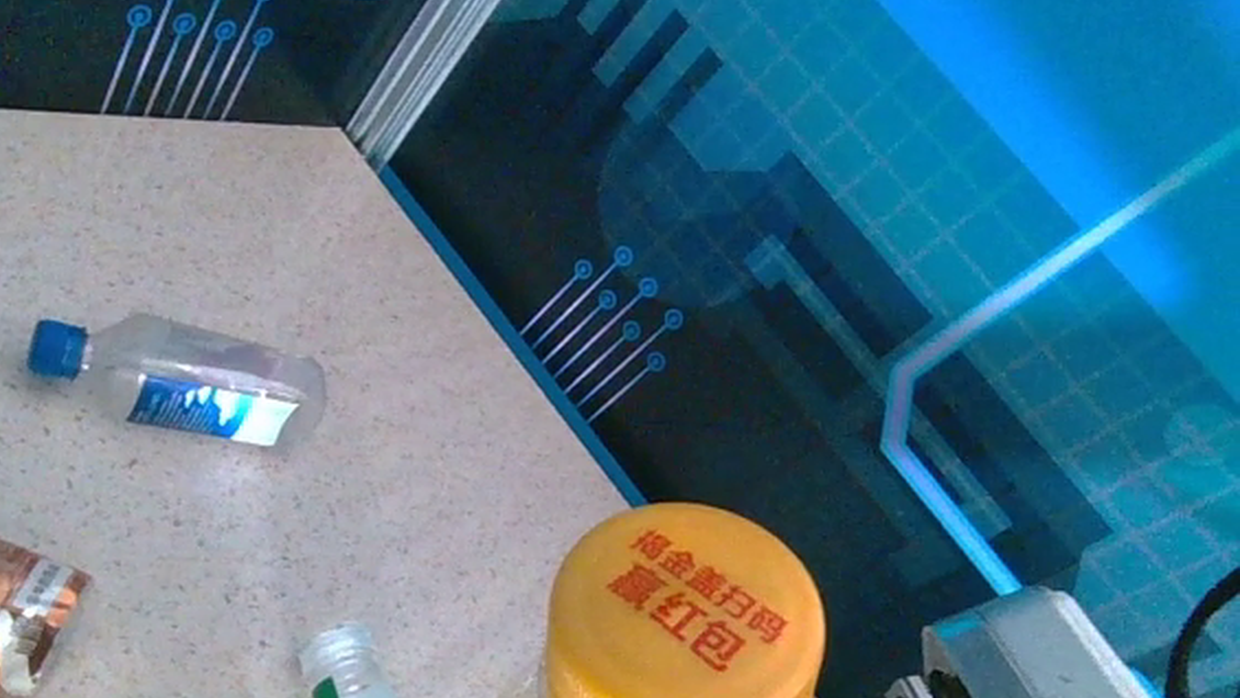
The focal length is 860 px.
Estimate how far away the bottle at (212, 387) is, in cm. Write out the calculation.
Actual size ~ 16.2 cm
Opposite edges: (34, 339), (319, 417)
Apparent size = sqrt((319 - 34)**2 + (417 - 339)**2) = 295 px
Distance = focal length * actual size / apparent size = 860 * 16.2 / 295 = 47.2 cm
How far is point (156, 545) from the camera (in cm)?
46.9
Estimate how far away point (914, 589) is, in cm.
70.7
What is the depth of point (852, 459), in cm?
70.8
